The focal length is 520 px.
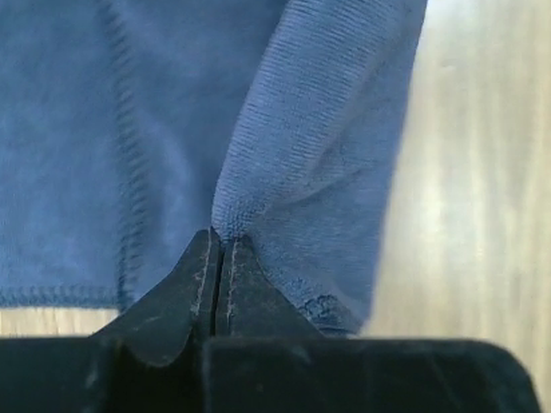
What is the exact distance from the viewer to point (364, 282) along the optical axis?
0.197 m

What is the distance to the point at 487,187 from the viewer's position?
0.215m

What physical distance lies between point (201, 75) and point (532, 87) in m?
0.131

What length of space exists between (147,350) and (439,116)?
0.173 metres

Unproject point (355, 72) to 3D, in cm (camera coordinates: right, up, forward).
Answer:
(2.3, 3.9, 15.2)

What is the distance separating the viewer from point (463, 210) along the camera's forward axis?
8.53 inches

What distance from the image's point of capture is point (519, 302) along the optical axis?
0.222m

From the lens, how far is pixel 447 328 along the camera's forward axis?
0.224m

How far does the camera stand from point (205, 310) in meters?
0.090

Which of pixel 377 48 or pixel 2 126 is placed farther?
pixel 2 126

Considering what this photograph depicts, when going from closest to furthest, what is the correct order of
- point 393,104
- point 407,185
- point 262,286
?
point 262,286 → point 393,104 → point 407,185

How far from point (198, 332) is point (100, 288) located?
0.513ft

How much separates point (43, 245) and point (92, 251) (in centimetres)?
2.2

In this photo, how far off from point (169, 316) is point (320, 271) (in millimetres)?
93

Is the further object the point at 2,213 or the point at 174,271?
the point at 2,213

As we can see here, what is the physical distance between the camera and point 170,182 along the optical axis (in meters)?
0.214

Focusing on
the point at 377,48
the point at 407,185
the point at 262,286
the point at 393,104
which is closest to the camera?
the point at 262,286

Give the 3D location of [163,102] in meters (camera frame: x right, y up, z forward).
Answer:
(-0.045, 0.042, 0.208)

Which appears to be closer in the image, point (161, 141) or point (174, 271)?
point (174, 271)

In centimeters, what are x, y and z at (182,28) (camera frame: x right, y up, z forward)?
(-3.7, 7.1, 20.3)

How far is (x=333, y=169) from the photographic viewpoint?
6.87 inches

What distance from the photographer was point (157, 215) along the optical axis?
0.710ft

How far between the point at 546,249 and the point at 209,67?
0.509 ft
